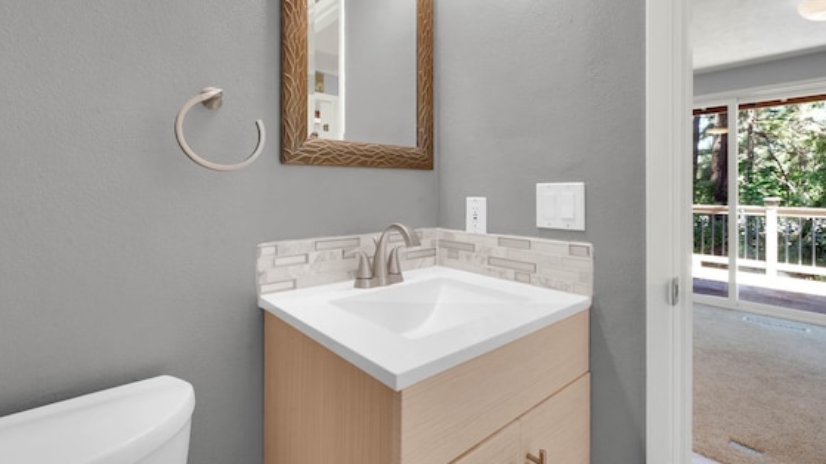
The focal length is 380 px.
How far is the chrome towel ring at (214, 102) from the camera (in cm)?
84.3
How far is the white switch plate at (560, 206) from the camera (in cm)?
101.3
